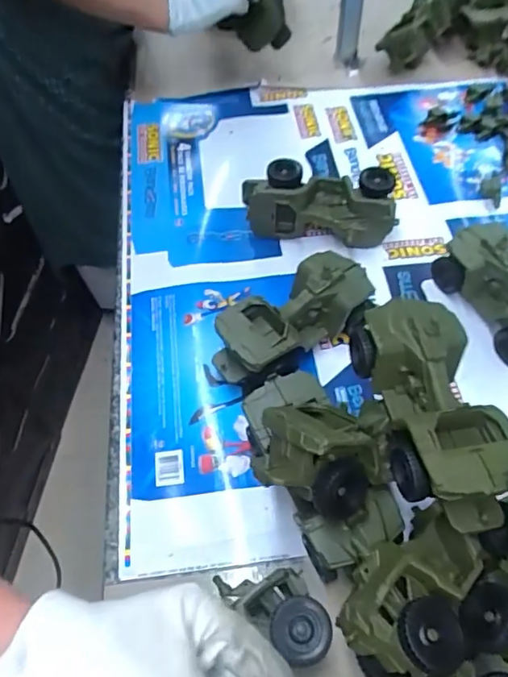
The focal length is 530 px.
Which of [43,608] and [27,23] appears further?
[27,23]

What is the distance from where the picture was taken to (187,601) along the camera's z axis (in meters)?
0.289

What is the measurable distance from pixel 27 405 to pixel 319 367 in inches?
30.75

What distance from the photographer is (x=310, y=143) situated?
789 millimetres

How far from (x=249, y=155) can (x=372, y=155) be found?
183 mm

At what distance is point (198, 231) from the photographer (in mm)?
698

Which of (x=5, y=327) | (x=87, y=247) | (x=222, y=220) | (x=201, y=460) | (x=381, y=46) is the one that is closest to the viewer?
(x=201, y=460)

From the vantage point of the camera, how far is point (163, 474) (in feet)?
1.726

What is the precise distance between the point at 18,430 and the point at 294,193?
80.4 centimetres

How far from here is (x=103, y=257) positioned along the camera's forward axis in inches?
47.04

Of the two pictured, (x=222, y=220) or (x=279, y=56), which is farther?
(x=279, y=56)

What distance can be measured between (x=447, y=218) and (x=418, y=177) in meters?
0.085

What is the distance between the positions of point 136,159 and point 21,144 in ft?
1.095

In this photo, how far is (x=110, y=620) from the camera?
0.271 meters

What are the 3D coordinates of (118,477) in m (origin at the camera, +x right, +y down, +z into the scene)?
(-0.135, 0.138, 0.525)

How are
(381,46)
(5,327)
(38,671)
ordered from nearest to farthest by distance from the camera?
(38,671) < (381,46) < (5,327)

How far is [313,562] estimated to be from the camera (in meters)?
0.464

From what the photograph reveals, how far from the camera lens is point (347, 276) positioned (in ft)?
1.862

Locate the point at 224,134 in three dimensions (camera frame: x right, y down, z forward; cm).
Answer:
(-4.4, -30.9, 79.8)

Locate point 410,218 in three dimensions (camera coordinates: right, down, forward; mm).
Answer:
(206, -158, 695)

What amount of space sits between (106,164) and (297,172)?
19.35 inches

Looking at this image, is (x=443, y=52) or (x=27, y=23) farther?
(x=443, y=52)

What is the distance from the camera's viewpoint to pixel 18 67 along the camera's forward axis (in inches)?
31.80
